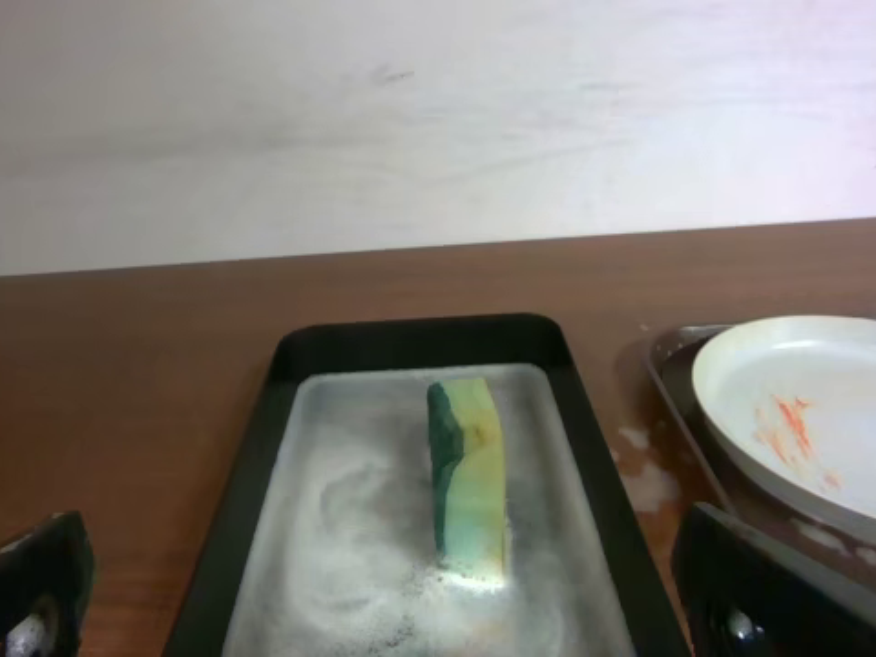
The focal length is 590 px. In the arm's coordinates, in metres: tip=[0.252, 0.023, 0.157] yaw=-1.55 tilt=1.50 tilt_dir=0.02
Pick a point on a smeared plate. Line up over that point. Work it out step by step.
Smeared plate: pixel (833, 393)
Going straight down, the gripper lands: below the image
Offset right in the image: about 0.259 m
Offset up in the image: about 0.224 m
Image right, in the arm's axes = (cos(yaw), sin(yaw)) = (cos(-1.55), sin(-1.55)) = (0.021, -1.000)
Image up, in the arm's axes = (-sin(yaw), cos(yaw)) = (1.000, 0.021)
Move = offset right * image right + offset up * image up = 0.259 * (0.021, -1.000) + 0.224 * (1.000, 0.021) = (0.229, -0.254) m
Goal = tip + move = (0.252, 0.023) + (0.229, -0.254) = (0.481, -0.231) m
Length of the move = sqrt(0.229^2 + (-0.254)^2) = 0.342 m
Lined up before the move (within 0.02 m)? 0.342 >= 0.02, so no
